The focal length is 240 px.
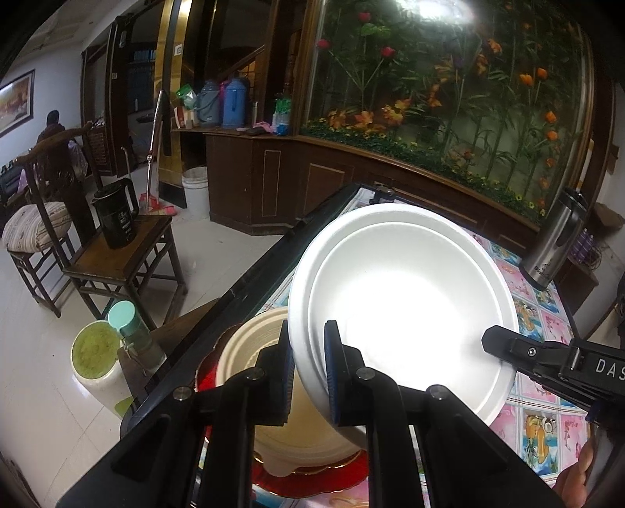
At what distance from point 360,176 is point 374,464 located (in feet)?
4.674

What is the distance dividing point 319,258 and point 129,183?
101.6cm

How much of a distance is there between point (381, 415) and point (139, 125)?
4.382 m

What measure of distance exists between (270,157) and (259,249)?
1.995ft

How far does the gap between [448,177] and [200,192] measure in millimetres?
1715

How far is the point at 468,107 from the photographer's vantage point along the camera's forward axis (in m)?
0.884

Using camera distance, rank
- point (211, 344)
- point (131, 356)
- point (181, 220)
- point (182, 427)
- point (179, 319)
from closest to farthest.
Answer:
point (182, 427)
point (211, 344)
point (131, 356)
point (179, 319)
point (181, 220)

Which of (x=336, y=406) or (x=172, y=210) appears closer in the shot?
(x=336, y=406)

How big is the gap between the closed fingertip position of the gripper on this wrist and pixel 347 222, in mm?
62

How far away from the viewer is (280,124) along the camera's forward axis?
1.275 metres

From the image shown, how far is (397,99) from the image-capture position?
3.370ft

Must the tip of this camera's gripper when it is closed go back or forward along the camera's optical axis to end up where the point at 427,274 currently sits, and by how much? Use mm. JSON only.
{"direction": "forward", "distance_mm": 26}

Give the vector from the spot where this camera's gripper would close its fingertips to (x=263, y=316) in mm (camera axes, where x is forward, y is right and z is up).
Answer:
(73, -40, -10)

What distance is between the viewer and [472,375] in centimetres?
12.1

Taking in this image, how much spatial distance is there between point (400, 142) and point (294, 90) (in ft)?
2.272

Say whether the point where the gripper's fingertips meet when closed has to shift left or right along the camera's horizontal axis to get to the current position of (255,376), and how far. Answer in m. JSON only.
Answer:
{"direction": "left", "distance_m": 0.019}

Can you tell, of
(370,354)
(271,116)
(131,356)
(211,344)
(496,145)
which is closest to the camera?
(370,354)

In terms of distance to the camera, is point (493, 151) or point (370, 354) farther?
point (493, 151)

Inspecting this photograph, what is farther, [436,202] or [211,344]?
[436,202]

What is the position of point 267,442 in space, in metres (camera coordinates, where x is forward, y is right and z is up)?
(0.134, -0.030, -0.125)

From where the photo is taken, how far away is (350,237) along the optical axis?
13.6cm

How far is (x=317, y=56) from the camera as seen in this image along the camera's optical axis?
1.033 meters

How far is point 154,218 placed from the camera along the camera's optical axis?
2.988 feet

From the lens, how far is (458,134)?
100.5 centimetres

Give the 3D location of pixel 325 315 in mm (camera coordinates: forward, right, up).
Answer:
(127, 9, -27)

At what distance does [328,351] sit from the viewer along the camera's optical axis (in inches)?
3.60

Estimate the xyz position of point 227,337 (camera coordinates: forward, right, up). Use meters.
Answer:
(0.236, -0.087, -0.076)
